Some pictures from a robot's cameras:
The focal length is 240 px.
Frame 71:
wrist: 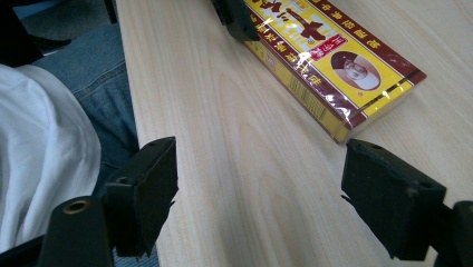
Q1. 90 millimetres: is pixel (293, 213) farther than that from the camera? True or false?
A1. True

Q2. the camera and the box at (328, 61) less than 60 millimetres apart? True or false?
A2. False

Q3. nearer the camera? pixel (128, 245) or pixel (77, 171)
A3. Pixel (128, 245)

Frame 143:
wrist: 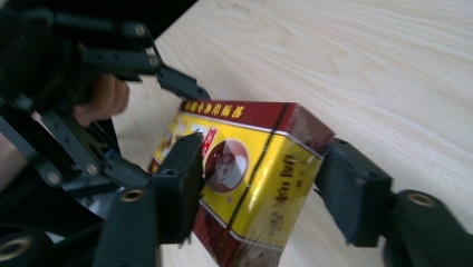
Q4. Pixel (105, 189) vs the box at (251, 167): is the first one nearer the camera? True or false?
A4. False

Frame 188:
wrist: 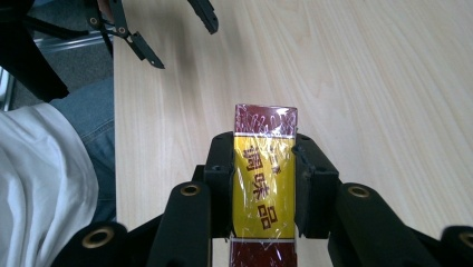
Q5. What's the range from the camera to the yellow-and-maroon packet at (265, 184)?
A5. 89 millimetres

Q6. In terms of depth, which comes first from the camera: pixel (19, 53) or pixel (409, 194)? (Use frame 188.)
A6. Pixel (409, 194)

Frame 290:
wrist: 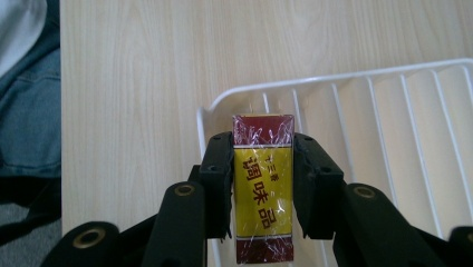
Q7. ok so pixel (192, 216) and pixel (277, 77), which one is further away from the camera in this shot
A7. Pixel (277, 77)

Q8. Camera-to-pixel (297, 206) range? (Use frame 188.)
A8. 84 millimetres

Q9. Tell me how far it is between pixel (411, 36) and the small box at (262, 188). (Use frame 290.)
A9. 259 millimetres

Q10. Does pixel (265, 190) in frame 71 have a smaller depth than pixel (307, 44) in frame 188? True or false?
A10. True

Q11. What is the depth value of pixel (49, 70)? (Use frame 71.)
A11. 310 millimetres

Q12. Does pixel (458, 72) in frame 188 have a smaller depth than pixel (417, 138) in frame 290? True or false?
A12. False

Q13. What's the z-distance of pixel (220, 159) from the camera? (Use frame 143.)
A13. 97 millimetres

